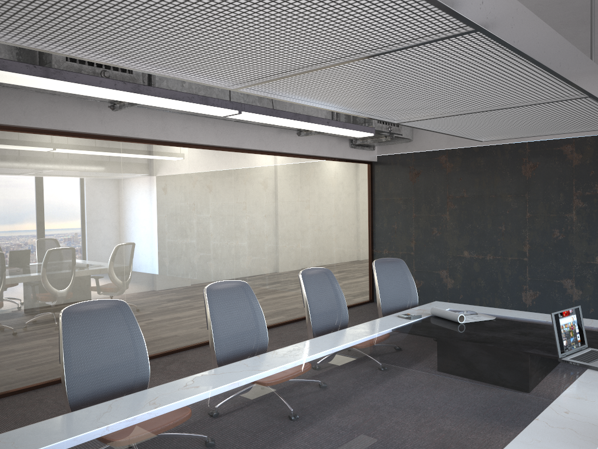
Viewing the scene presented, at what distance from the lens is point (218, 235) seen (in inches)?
258

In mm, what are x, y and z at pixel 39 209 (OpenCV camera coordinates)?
(-2450, -139, 4940)

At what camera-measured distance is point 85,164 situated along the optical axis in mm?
5269

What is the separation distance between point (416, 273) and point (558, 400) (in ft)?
20.2

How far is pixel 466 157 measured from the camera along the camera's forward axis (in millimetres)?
7915

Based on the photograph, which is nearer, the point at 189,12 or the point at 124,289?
the point at 189,12

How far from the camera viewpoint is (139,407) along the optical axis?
243cm

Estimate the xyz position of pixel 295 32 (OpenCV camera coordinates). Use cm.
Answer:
(-1, -71, 193)

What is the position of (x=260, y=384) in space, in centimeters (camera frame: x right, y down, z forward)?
(-20, 84, 272)

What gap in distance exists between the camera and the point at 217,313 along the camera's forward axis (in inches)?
135

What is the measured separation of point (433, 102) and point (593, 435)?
2039 mm

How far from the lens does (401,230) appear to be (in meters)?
8.72

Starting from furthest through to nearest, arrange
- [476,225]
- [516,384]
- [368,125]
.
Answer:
[476,225], [368,125], [516,384]

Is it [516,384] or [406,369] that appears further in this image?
[406,369]

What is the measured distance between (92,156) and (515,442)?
468 cm

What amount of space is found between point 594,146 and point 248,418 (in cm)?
632

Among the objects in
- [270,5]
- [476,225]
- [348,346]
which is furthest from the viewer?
[476,225]

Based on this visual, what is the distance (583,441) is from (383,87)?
6.23 feet

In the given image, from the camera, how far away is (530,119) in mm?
4011

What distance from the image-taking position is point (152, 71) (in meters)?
2.39

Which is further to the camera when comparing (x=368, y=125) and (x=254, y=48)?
(x=368, y=125)

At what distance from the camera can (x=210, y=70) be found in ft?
8.03

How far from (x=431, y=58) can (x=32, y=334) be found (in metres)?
4.40
